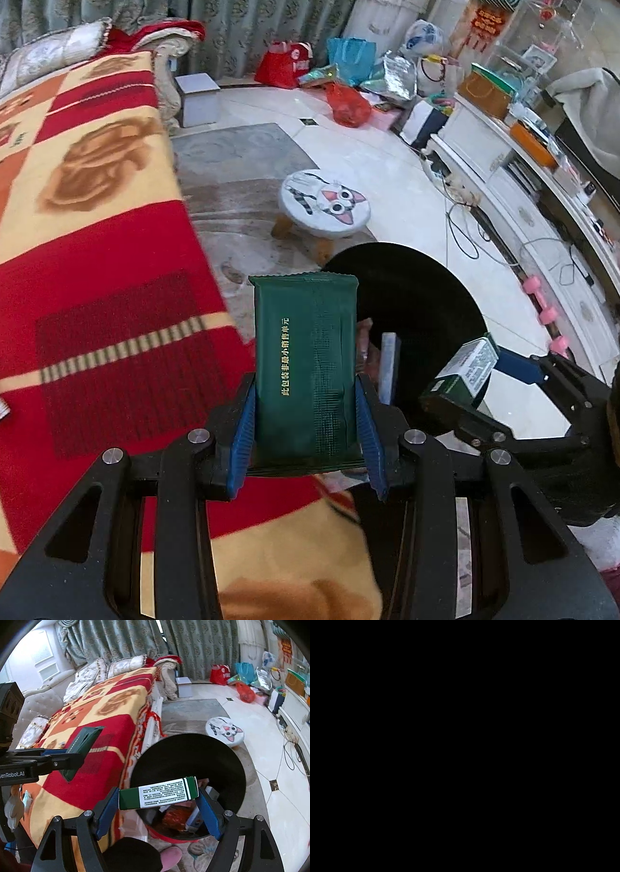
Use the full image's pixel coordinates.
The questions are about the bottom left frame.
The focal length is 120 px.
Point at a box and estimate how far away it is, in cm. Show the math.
Location: (159, 792)
Opposite edges: (155, 783), (159, 806)
Span in pixels = √((159 − 155)² + (806 − 783)²) = 23 px
Real span ≈ 2.1 cm
Depth = focal length × real span ÷ span in pixels = 120 × 2.1 ÷ 23 = 11.0 cm
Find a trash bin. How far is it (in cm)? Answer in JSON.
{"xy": [228, 767], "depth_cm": 20.4}
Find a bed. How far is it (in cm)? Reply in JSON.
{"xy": [108, 713], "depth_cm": 36.6}
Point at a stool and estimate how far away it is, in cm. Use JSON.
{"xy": [225, 730], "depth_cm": 63.3}
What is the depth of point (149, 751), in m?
0.245
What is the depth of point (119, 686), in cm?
57.6
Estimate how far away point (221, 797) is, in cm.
24.8
